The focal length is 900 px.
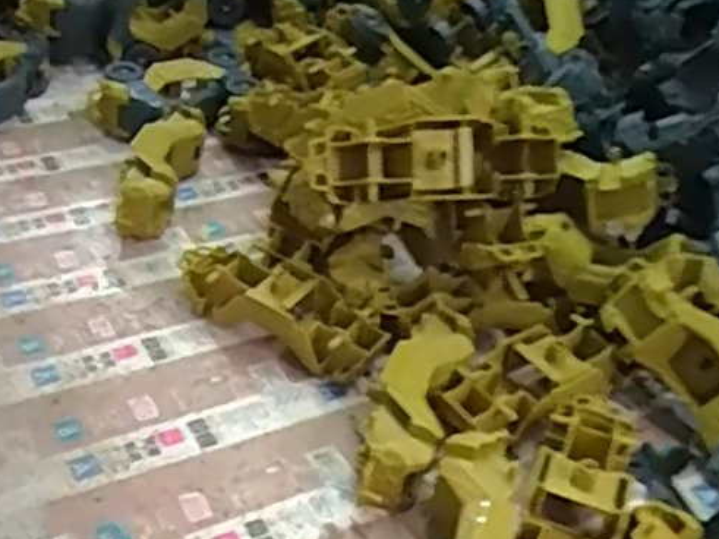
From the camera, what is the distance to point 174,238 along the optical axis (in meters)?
0.818

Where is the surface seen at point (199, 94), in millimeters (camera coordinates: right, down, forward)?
(-173, -184, 960)

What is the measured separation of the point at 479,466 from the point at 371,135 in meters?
0.244

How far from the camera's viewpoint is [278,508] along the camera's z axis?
576 mm

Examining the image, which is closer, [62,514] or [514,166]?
[62,514]

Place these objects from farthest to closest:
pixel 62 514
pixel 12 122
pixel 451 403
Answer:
pixel 12 122, pixel 451 403, pixel 62 514

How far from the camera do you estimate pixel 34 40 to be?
99.3cm

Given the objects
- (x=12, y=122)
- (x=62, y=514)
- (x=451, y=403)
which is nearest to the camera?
(x=62, y=514)

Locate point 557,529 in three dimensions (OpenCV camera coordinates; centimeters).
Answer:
(11.7, 15.8, 54.6)

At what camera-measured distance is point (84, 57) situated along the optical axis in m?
1.086

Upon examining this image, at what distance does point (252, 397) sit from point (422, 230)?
189 mm

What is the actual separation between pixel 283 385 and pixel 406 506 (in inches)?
5.41

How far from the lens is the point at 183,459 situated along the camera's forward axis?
60.4cm

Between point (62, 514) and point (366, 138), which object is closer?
point (62, 514)

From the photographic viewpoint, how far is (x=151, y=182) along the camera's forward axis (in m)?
0.778

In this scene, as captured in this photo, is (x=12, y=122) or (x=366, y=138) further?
(x=12, y=122)

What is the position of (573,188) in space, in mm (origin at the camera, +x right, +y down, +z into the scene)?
(164, -62, 735)

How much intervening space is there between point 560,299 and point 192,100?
45.2 centimetres

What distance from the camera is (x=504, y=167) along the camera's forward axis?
0.677m

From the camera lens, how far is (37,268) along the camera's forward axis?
0.750 m

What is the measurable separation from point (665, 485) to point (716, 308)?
14.6 centimetres

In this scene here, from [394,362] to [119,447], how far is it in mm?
199

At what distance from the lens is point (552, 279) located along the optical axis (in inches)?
28.57
